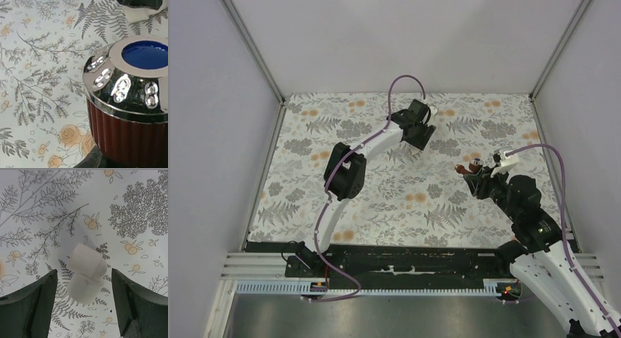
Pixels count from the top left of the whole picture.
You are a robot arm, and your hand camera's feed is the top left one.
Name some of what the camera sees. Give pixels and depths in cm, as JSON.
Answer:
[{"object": "dark red-brown faucet", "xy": [146, 113], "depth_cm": 8.1}]

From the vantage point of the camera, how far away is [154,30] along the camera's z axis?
437mm

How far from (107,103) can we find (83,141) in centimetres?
32.7

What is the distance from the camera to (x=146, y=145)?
3.50 inches

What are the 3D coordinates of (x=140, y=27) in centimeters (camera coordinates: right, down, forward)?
(8.2, -8.2, 45.0)

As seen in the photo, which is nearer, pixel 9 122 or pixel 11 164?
pixel 11 164

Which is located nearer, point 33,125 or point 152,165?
point 152,165

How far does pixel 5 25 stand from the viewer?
1.844ft

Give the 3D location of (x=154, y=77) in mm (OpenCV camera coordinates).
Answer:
(19, -2, 84)

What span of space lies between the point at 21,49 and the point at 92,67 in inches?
17.36

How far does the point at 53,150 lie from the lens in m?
0.41

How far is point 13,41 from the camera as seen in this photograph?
0.54 meters

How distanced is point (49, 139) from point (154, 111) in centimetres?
35.6

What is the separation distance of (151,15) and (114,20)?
5.8cm

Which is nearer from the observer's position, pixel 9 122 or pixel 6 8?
pixel 9 122

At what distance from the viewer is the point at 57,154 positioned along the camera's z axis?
40.9cm

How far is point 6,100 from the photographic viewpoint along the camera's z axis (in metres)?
0.48

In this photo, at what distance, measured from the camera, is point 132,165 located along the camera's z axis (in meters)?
0.10
